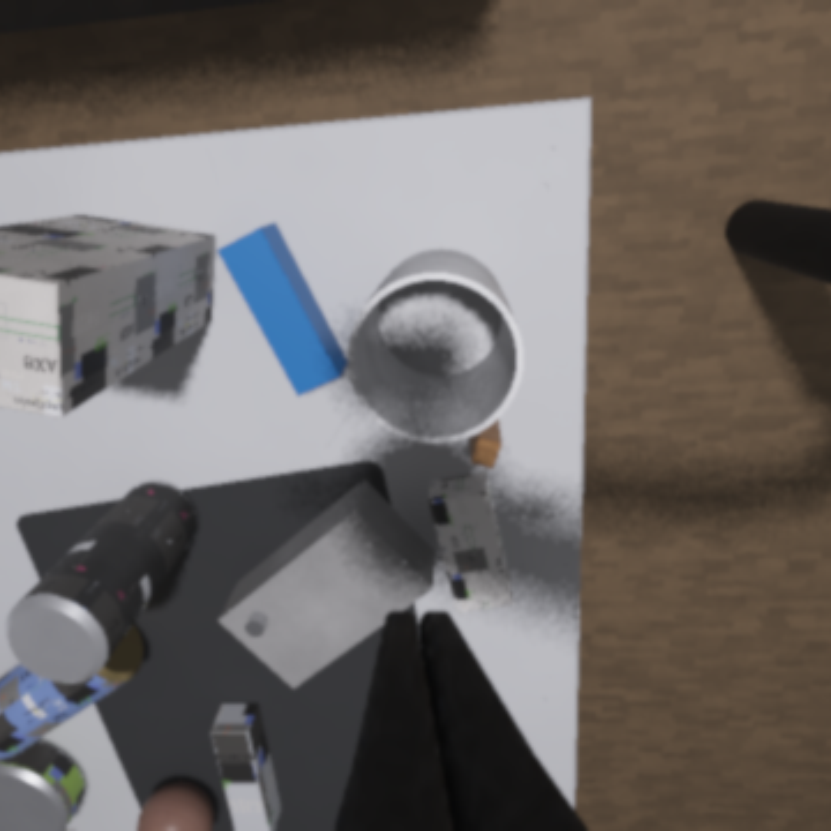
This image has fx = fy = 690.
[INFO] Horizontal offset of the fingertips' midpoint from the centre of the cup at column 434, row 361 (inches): 0.6
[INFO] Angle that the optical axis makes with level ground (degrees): 69
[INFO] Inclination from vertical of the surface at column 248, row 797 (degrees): 89
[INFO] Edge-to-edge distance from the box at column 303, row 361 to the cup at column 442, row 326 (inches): 0.9
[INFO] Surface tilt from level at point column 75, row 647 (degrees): 0
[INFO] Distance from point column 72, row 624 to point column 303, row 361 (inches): 6.9
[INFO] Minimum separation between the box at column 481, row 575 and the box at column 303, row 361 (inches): 3.6
